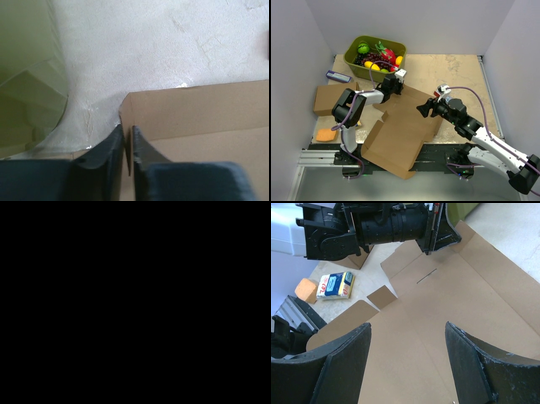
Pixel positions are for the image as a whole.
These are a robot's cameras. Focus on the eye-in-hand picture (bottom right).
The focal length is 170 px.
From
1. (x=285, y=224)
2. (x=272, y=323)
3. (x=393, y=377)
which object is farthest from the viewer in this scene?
(x=272, y=323)

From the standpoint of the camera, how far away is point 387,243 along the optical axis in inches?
20.42

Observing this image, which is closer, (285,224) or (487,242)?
(285,224)

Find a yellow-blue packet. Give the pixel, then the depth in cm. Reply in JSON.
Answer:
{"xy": [334, 285], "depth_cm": 50.8}

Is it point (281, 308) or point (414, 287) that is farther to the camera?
point (281, 308)

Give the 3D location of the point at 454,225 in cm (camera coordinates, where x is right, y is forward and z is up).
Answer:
(11.4, 41.1, 20.4)

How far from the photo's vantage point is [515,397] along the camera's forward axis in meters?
0.056

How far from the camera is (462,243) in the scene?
397 mm

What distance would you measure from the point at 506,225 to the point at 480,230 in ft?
0.177

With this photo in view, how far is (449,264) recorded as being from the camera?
39.3 cm

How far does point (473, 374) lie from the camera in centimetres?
8.5

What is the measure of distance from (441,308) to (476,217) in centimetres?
25.3

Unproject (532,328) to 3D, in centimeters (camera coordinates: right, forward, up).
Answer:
(21.1, 27.8, -3.8)

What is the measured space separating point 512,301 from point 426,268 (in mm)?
205

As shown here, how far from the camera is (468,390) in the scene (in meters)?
0.091

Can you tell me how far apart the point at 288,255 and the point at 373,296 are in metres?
0.443

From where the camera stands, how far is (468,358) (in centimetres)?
9.0

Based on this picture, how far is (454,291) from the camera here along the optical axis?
14.31 inches
